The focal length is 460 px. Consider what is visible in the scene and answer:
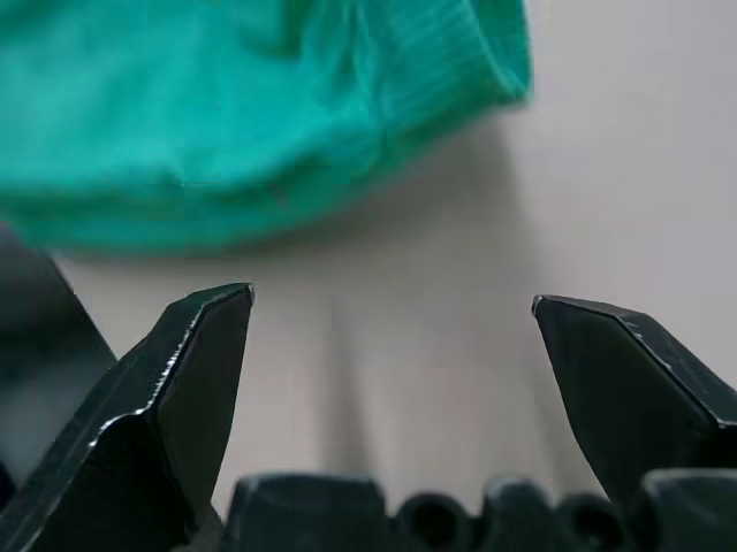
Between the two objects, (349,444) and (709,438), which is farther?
(349,444)

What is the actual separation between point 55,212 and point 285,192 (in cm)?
9.5

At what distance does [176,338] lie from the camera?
2.60 inches

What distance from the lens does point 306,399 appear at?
160mm

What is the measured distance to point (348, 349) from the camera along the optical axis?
0.544 ft

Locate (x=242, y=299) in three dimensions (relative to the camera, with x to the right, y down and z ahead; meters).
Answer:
(-0.024, 0.005, 0.090)

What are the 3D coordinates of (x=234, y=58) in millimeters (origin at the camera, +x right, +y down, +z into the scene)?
(-51, -87, 180)

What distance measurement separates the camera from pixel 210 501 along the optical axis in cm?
6.9

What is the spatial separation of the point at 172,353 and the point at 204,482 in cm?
2.1

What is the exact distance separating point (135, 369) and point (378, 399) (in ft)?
0.36

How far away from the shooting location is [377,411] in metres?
0.16

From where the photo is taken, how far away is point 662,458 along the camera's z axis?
6.3cm

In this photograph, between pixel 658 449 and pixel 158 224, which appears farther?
pixel 158 224

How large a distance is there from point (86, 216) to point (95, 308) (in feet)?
0.12

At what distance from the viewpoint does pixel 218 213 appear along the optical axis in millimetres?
160

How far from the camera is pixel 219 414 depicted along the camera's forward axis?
0.07m

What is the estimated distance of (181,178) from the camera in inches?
6.12

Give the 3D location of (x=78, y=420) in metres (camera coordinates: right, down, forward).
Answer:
(-0.034, 0.018, 0.054)

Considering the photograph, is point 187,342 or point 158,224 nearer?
point 187,342

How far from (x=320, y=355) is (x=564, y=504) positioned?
0.12m
